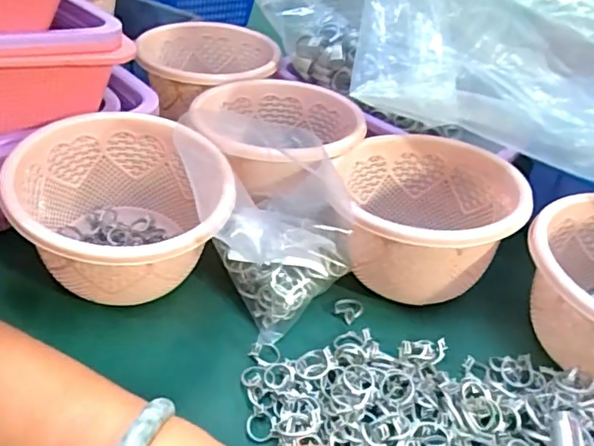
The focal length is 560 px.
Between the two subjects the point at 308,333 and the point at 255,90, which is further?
the point at 255,90

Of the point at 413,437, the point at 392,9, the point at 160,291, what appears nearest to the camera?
the point at 413,437

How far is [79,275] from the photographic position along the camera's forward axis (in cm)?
36.4

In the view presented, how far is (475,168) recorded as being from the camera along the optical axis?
465 mm

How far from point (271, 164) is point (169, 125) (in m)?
0.083

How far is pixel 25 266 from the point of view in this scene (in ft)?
1.408

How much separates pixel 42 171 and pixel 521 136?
36.4cm

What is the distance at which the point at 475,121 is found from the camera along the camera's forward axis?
1.446 feet

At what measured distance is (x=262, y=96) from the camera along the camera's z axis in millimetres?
542

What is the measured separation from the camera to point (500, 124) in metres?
0.440

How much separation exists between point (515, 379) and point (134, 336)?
0.870 ft

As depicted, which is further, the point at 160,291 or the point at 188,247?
the point at 160,291

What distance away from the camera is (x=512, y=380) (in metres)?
0.382

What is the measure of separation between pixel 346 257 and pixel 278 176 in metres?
0.086

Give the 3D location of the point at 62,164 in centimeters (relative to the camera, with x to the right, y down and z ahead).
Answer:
(-17.6, -4.4, 41.8)

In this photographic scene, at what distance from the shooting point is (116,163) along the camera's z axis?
45.0cm

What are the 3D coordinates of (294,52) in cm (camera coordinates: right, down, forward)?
(-0.2, -17.7, 58.3)

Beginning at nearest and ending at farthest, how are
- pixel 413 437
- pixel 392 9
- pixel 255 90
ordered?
pixel 413 437, pixel 392 9, pixel 255 90

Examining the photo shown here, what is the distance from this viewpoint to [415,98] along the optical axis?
424mm

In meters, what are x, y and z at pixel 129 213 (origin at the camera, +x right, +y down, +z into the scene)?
(-0.141, -0.008, 0.467)

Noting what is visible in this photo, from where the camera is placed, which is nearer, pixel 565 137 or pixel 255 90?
pixel 565 137

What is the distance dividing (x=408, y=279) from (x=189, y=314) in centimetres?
16.2
